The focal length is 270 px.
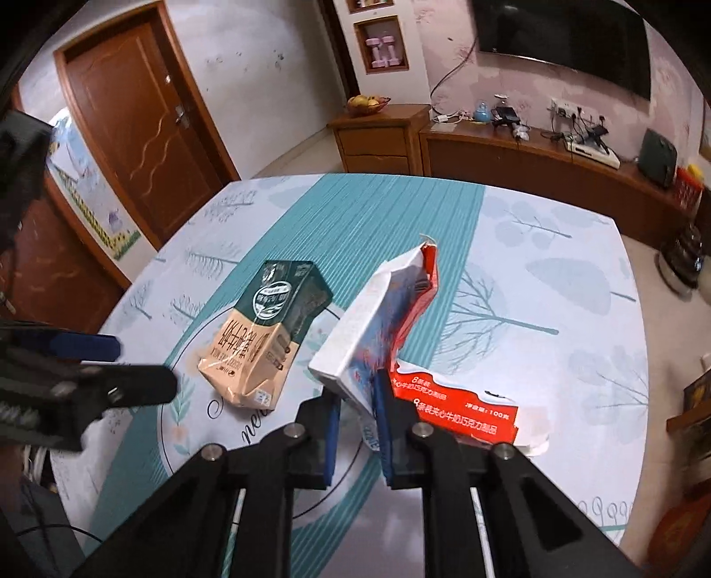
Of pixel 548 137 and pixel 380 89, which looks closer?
pixel 548 137

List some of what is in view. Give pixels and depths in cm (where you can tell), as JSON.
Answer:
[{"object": "torn snack box", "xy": [382, 325]}, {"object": "long cabinet", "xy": [525, 165], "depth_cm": 103.0}]

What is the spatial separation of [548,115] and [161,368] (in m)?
1.86

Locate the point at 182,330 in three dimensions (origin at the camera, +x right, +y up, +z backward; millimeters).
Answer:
(-180, -25, -241)

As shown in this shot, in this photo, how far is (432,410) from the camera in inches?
4.62

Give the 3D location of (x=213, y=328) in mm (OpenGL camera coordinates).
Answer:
(-134, -21, -231)

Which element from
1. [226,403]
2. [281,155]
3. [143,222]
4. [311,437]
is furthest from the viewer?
[281,155]

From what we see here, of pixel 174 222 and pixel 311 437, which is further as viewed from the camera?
pixel 174 222

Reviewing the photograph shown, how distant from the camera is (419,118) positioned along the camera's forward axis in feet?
3.78

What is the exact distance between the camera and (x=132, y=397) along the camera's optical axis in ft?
0.24

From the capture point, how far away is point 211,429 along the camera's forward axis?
16.9cm

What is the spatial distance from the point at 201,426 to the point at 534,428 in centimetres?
22.9

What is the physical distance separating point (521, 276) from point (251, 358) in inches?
8.19

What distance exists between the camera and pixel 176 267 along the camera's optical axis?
32.4 centimetres

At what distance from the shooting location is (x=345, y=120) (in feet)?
3.99

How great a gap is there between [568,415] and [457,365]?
0.09m

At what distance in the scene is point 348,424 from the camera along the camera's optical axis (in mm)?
155

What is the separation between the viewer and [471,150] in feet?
3.74
